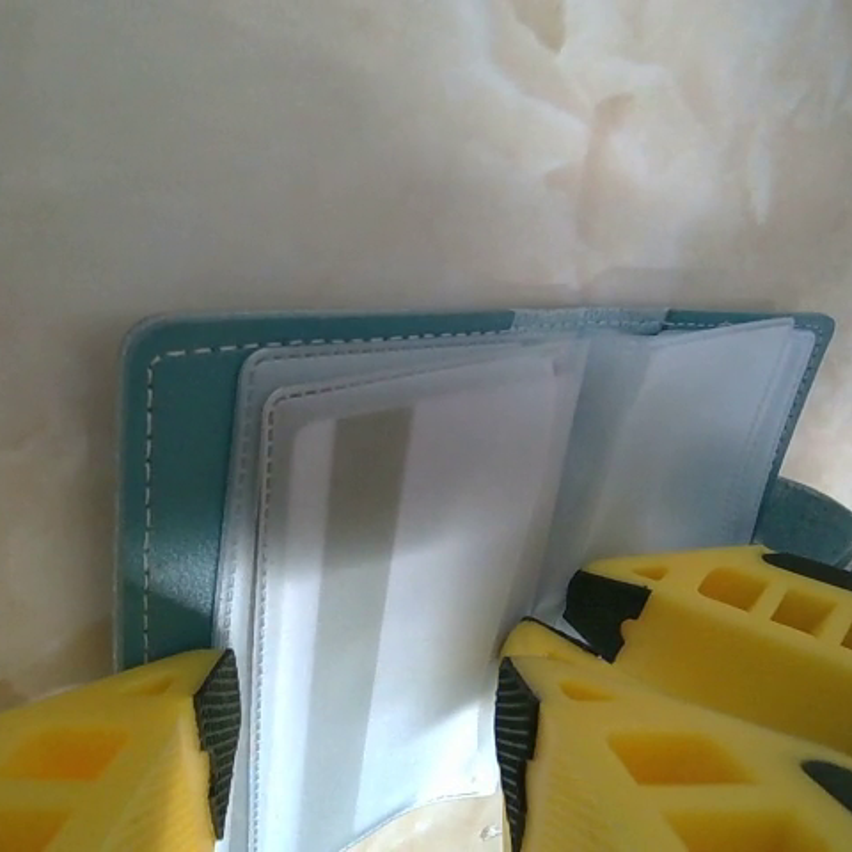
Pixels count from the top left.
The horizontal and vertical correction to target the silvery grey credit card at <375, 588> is 0.1 cm right and 0.4 cm up.
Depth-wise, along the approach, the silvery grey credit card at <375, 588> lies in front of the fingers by 1.6 cm.
